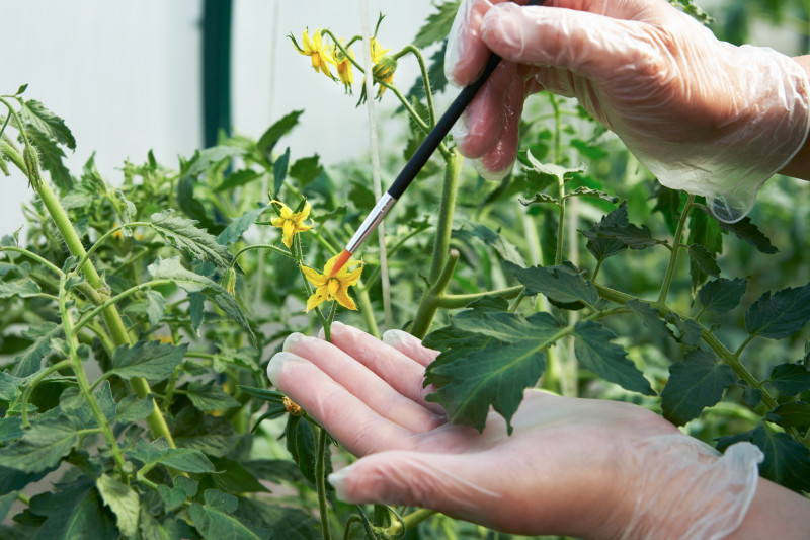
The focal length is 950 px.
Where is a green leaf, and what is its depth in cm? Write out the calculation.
Location: (489, 364)
Edges: (441, 404), (547, 313)
Span in pixels = sqrt((547 - 441)^2 + (404 - 313)^2) = 140 px
Actual span: about 5.5 cm
Depth = focal length * actual span / span in pixels = 950 * 5.5 / 140 = 37.3 cm
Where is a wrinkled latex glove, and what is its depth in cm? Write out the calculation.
Location: (514, 468)
Edges: (271, 379), (745, 509)
Span in pixels = sqrt((745 - 271)^2 + (509 - 379)^2) = 492 px
Actual span: about 20.9 cm
Depth = focal length * actual span / span in pixels = 950 * 20.9 / 492 = 40.4 cm
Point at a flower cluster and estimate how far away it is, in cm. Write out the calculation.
Location: (345, 59)
Edges: (288, 35), (393, 75)
Span in pixels = sqrt((393 - 288)^2 + (75 - 35)^2) = 112 px
Actual span: about 5.4 cm
Depth = focal length * actual span / span in pixels = 950 * 5.4 / 112 = 45.8 cm
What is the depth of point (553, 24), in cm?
43.8
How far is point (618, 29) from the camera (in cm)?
44.6
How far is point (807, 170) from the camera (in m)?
0.54
